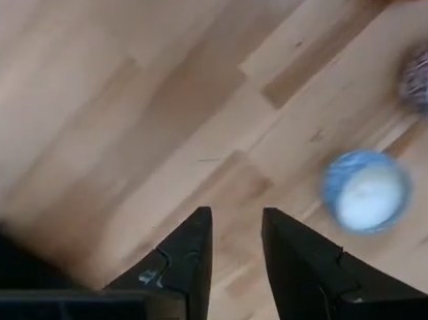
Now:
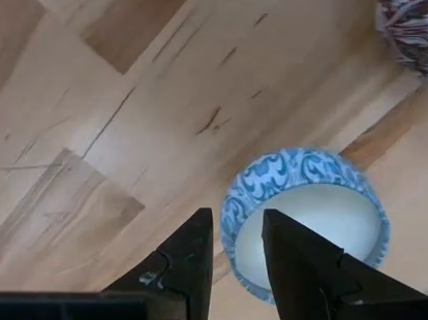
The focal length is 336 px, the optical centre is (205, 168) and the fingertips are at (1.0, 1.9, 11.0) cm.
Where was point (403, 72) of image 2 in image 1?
[411, 113]
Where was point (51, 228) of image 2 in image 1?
[216, 198]
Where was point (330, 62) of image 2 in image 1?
[377, 107]
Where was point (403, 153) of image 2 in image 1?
[412, 154]
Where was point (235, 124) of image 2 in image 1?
[328, 136]
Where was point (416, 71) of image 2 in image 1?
[416, 112]
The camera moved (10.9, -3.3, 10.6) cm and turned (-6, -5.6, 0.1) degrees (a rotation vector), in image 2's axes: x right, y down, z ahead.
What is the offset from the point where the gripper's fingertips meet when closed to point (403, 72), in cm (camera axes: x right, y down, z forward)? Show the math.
Same point in image 1: (411, 113)
Lens distortion: small
Corrected for the turn = (411, 113) rotated by (6, 5.6, -0.1) degrees = (465, 70)
Parallax in x = 465 - 403 = 62 px
Pixels from centre = 465 - 205 = 260 px
Depth = (focal length × move right - pixels from centre × move ahead) / parallax = (336 × 10.9 - 260 × 10.6) / 62 = (3662.4 - 2756) / 62 = 906.4 / 62 = 14.6 cm
Right of the camera = (x - centre x) × depth / focal length = (403 - 205) × 14.6 / 336 = 8.6 cm
Down from the camera = (y - centre y) × depth / focal length = (72 - 168) × 14.6 / 336 = -4.2 cm
From the fingertips = (right, down, depth) - fingertips = (8.6, -4.2, 14.6) - (1.0, 1.9, 11.0) = (7.6, -6.1, 3.6) cm
If I closed now, would that point be between the fingertips? no
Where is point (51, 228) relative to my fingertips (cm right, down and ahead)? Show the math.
Same point in image 1: (216, 198)
Lens distortion: small
Corrected for the turn = (216, 198) rotated by (6, 5.6, -0.1) degrees = (249, 163)
Parallax in x = 249 - 51 = 198 px
Pixels from centre = 249 - 205 = 44 px
Depth = (focal length × move right - pixels from centre × move ahead) / parallax = (336 × 10.9 - 44 × 10.6) / 198 = (3662.4 - 466.4) / 198 = 3196 / 198 = 16.1 cm
Right of the camera = (x - centre x) × depth / focal length = (51 - 205) × 16.1 / 336 = -7.4 cm
Down from the camera = (y - centre y) × depth / focal length = (228 - 168) × 16.1 / 336 = 2.9 cm
From the fingertips = (right, down, depth) - fingertips = (-7.4, 2.9, 16.1) - (1.0, 1.9, 11.0) = (-8.4, 1.0, 5.1) cm
If I closed now, would that point be between the fingertips? no
